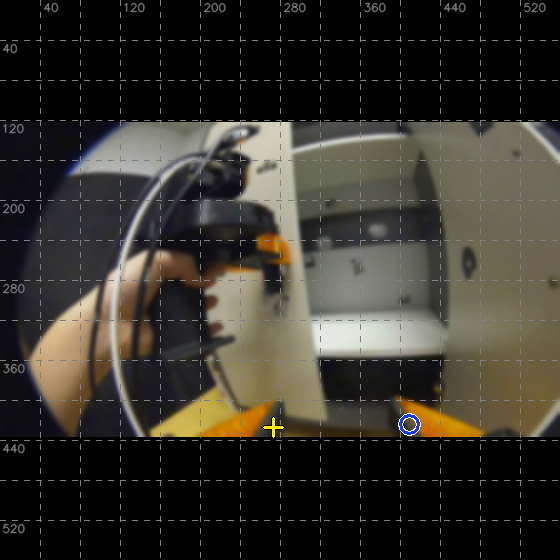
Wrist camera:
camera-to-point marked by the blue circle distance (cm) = 6.2
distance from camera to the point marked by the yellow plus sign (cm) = 9.3
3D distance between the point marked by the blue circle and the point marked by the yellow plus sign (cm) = 8.6
